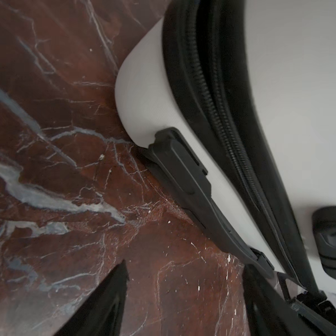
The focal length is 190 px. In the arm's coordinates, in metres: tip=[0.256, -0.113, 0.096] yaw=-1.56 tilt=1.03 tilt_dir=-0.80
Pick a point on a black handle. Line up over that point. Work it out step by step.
Black handle: pixel (187, 174)
Going straight down, the gripper lands at: (96, 249)
Offset right in the image ≈ 0.022 m
Offset up in the image ≈ 0.052 m
Image right, in the arm's axes = (cos(yaw), sin(yaw)) = (cos(-1.56), sin(-1.56)) = (0.011, -1.000)
Image up, in the arm's axes = (-sin(yaw), cos(yaw)) = (1.000, 0.011)
Move = offset right × image right + offset up × image up = 0.022 × (0.011, -1.000) + 0.052 × (1.000, 0.011) = (0.052, -0.021) m
New position = tip + move = (0.256, -0.113) + (0.052, -0.021) = (0.308, -0.134) m
Distance to move = √(0.052² + (-0.021)²) = 0.056 m
Lined up to begin with (within 0.02 m)? 0.056 ≥ 0.02, so no
